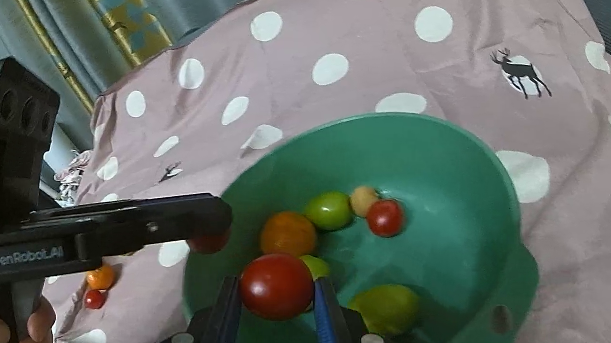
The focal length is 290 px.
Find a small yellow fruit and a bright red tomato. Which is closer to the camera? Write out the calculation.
Small yellow fruit: pixel (364, 196), depth ≈ 23.6 cm
Bright red tomato: pixel (205, 243), depth ≈ 14.1 cm
Compare the depths: 14.1 < 23.6
Closer: bright red tomato
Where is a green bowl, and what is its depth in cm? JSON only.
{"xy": [459, 252], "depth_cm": 17.5}
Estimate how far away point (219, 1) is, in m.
0.815
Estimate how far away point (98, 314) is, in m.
0.329
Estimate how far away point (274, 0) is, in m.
0.498
